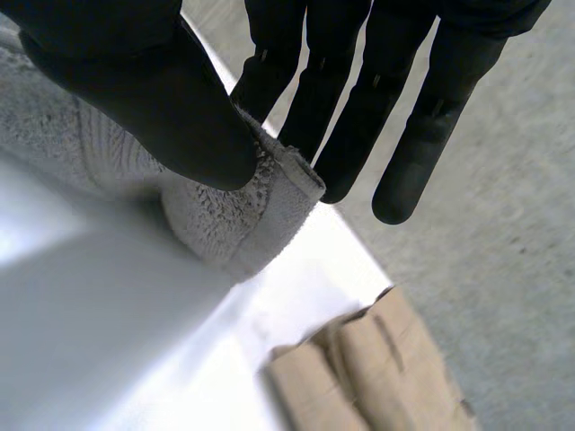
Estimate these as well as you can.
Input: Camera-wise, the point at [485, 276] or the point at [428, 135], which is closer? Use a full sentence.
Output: Of the point at [485, 276] and the point at [428, 135], nearest the camera position is the point at [428, 135].
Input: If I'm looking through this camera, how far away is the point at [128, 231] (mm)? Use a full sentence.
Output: As far as I can tell, the point at [128, 231] is 244 mm from the camera.
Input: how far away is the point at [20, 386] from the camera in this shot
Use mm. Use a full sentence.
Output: The point at [20, 386] is at a depth of 151 mm.
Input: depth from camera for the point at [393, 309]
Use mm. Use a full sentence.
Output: In this image, the depth of the point at [393, 309] is roughly 331 mm.
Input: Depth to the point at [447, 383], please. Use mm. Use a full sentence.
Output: The depth of the point at [447, 383] is 308 mm.
